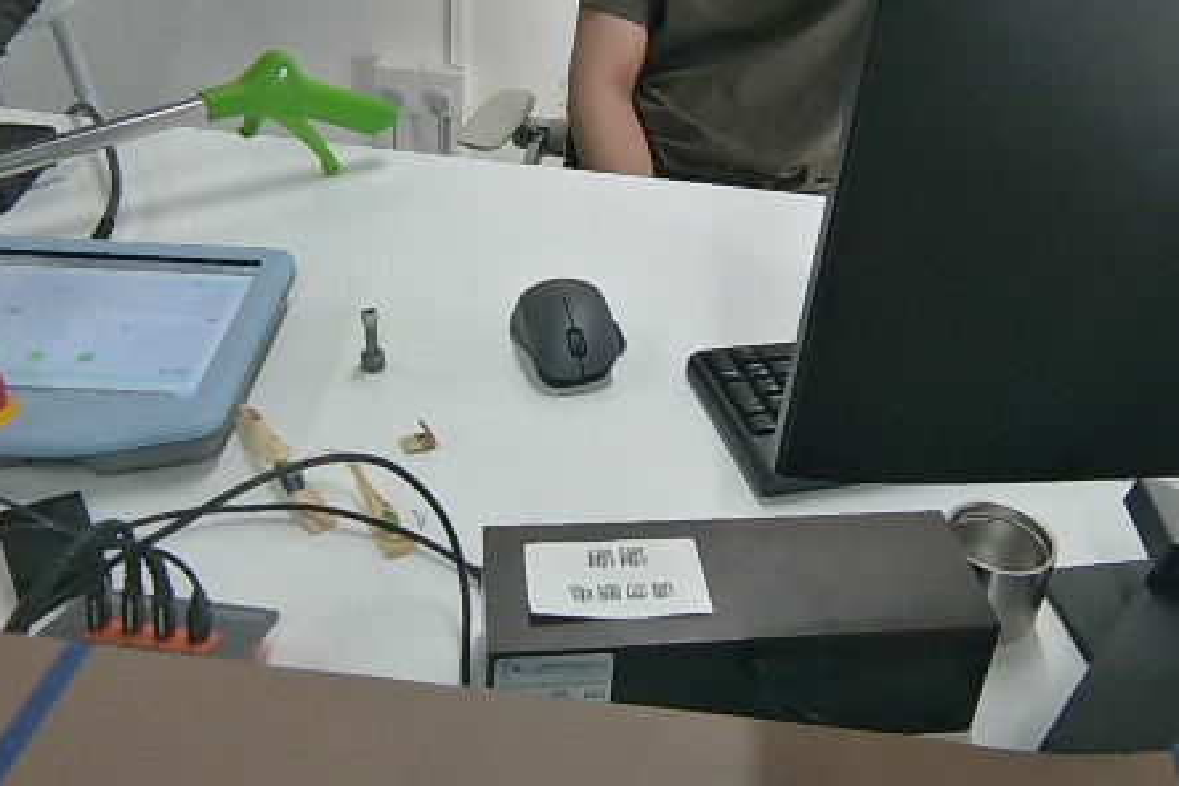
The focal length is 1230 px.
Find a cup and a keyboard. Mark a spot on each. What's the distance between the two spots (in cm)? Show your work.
Cup: at (1007, 545), depth ≈ 64.0 cm
Keyboard: at (736, 383), depth ≈ 78.7 cm
Difference in the image plane ≈ 15.4 cm
Depth difference = 78.7 − 64.0 = 14.7 cm
Total distance = √(difference in the image plane² + depth difference²) = √(15.4² + 14.7²) = 21.3 cm
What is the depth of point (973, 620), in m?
0.546
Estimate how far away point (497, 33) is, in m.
2.301
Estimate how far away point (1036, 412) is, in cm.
50.7
